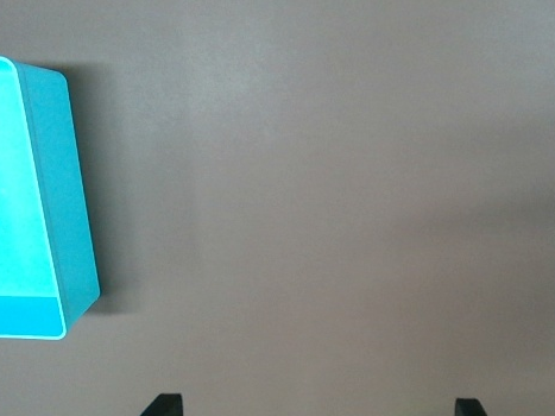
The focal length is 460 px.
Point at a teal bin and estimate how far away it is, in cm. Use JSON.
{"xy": [31, 281], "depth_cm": 64.6}
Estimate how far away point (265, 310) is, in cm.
65.4
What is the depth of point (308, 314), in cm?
65.4
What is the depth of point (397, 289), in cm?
64.0
